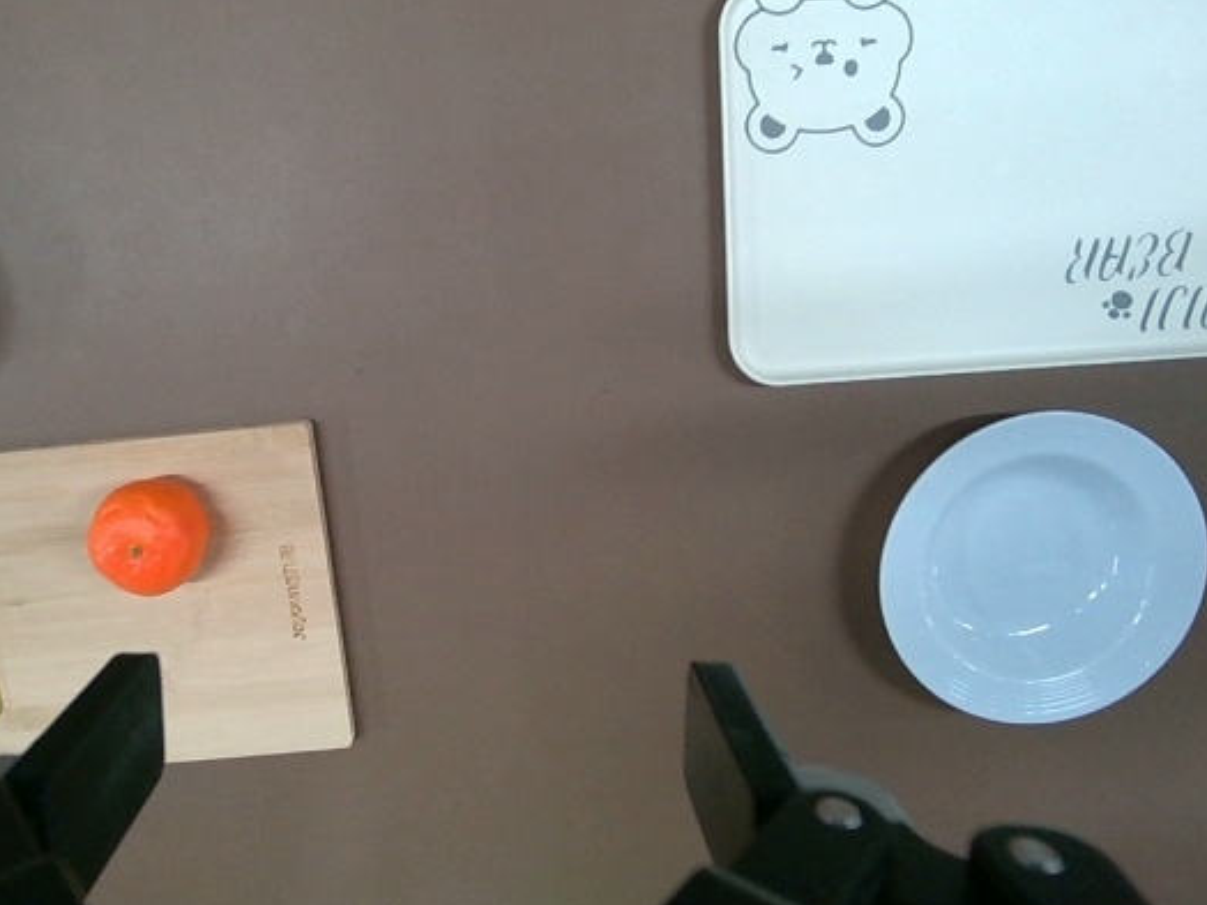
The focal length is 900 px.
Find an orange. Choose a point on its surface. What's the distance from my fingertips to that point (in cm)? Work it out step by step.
Where the fingertips would meet: at (425, 711), depth ≈ 16.4 cm
Orange: at (148, 526), depth ≈ 55.7 cm
Ahead = object depth − fingertip depth = 55.7 − 16.4 = 39.3 cm
Right of the fingertips ≈ -19.8 cm
Down from the fingertips ≈ 3.3 cm
Total distance = √(ahead² + right² + down²) = √(39.3² + (-19.8)² + 3.3²) = 44.1 cm
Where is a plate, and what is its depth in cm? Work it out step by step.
Location: (1044, 549)
Edges: (1043, 413), (1043, 721)
Apparent span = 721 − 413 = 308 px
Real span ≈ 21.9 cm
Depth = focal length × real span ÷ apparent span = 900 × 21.9 ÷ 308 = 64.0 cm
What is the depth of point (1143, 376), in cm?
61.1
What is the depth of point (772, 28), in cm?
57.7
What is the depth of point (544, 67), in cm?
58.4
